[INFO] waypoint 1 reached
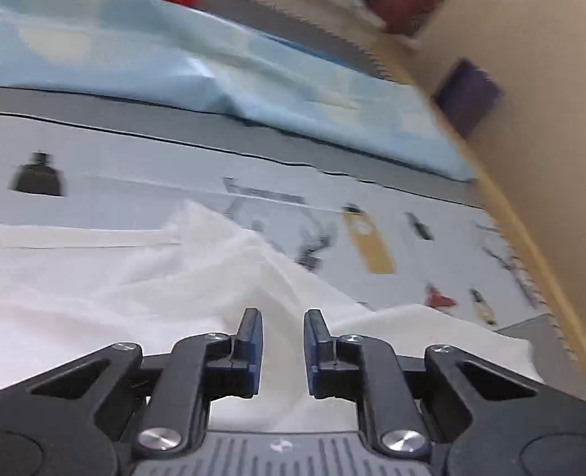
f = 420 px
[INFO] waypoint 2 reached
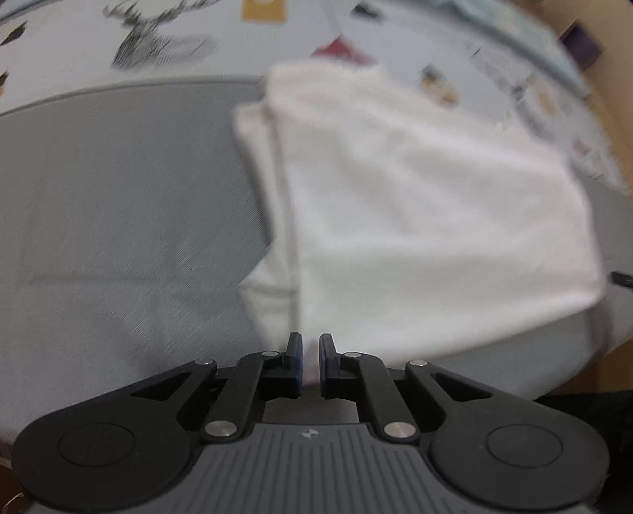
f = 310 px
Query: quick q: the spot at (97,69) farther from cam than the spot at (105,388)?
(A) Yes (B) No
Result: (A) Yes
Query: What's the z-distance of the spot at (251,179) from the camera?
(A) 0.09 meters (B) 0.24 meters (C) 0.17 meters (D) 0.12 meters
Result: (B) 0.24 meters
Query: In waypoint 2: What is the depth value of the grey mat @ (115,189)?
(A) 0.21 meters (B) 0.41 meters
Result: (A) 0.21 meters
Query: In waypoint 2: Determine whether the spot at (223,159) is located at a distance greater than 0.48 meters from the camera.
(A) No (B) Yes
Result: (A) No
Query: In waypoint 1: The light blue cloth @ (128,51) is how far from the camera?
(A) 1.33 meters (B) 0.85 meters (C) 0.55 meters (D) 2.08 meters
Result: (C) 0.55 meters
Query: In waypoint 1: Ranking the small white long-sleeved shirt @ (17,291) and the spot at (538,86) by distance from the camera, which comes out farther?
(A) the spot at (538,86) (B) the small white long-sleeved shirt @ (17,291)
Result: (A) the spot at (538,86)
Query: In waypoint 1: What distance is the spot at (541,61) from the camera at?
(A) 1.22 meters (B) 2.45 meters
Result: (A) 1.22 meters
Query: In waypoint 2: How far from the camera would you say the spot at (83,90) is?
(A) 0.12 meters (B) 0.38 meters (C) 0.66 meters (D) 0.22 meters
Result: (D) 0.22 meters
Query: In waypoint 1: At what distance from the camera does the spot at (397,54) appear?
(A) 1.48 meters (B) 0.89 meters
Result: (A) 1.48 meters
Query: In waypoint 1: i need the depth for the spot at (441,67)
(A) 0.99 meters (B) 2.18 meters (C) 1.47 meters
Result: (C) 1.47 meters
